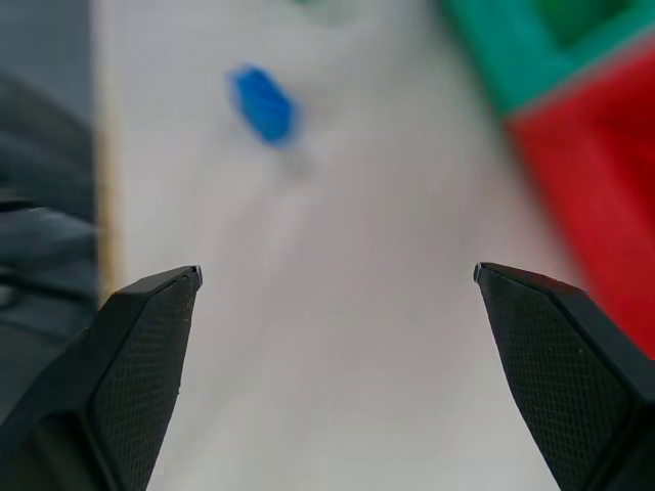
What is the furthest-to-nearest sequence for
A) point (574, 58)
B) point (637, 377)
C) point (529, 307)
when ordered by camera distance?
point (574, 58) → point (529, 307) → point (637, 377)

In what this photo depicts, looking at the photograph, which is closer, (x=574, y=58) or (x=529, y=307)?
(x=529, y=307)

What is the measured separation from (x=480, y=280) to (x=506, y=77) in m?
0.14

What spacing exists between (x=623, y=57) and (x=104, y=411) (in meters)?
0.21

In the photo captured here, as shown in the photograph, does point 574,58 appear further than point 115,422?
Yes

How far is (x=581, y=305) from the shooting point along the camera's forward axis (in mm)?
71

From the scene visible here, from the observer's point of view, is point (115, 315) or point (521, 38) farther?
point (521, 38)

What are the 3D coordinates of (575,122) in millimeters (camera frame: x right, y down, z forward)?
(112, -54, 177)

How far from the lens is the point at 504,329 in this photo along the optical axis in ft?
0.30

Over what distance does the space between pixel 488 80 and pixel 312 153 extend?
103mm

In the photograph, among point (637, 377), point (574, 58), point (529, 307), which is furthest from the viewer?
point (574, 58)

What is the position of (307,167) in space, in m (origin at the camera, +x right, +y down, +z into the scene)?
(-0.007, -0.038, 0.198)

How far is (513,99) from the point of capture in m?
0.20

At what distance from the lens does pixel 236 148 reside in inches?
7.80

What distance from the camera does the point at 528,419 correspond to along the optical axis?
7.9cm

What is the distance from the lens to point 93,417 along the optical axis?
5.5 centimetres

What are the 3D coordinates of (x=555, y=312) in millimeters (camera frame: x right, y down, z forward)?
(41, 12, 71)

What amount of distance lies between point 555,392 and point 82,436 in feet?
0.25

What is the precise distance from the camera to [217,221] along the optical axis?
0.18 m

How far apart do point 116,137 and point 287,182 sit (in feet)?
0.28

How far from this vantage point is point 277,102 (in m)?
0.19

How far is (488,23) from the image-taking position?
0.681ft
